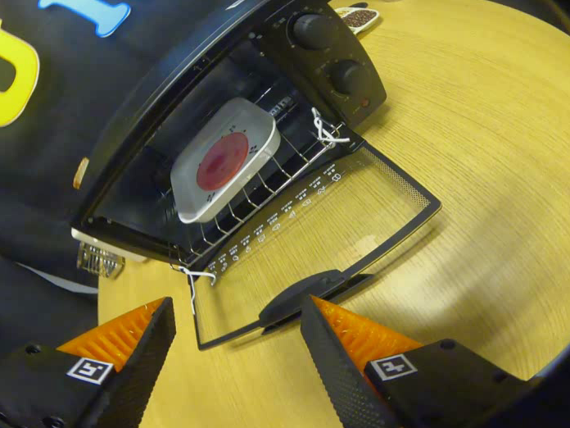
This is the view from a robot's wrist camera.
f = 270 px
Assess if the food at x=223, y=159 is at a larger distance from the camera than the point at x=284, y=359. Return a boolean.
true
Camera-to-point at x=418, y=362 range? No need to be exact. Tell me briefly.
70 millimeters, roughly.
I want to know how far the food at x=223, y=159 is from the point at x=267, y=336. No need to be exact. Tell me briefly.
The distance is about 221 millimeters.
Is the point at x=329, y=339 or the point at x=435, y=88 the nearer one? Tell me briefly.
Looks like the point at x=329, y=339.
